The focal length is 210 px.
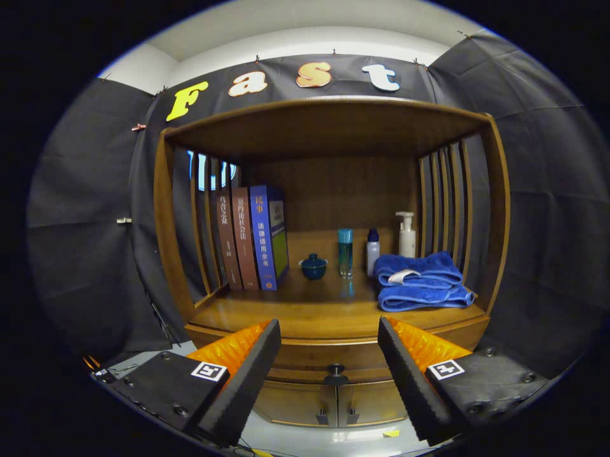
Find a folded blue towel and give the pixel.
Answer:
[422, 281]

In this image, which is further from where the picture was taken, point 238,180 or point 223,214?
point 238,180

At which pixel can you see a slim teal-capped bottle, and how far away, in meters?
(345, 252), 0.516 meters

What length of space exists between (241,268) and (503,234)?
20.24 inches

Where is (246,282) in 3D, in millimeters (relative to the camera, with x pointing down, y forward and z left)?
(143, 459, 140)

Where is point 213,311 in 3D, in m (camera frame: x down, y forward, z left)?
(0.174, 0.338, 0.177)

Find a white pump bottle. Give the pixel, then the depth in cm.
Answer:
[407, 235], 49.2 cm

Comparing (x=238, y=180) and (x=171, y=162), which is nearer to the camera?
(x=171, y=162)

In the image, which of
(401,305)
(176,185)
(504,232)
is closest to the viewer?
(504,232)

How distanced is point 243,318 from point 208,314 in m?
0.073

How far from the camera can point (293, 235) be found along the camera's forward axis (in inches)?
25.29

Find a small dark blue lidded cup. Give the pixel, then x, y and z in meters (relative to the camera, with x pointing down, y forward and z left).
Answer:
(314,266), at (0.105, 0.491, -0.021)

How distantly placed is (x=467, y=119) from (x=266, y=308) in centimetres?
53.9

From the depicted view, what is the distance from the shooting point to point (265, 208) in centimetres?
43.1

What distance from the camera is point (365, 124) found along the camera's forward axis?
1.073 feet

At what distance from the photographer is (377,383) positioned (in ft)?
0.793

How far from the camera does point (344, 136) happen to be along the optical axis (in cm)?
40.0

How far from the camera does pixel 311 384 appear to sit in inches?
10.18

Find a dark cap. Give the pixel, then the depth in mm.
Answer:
(373, 235), 500 mm

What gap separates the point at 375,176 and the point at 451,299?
453 millimetres

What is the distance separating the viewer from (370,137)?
404 millimetres

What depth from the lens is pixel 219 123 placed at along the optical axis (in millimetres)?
285
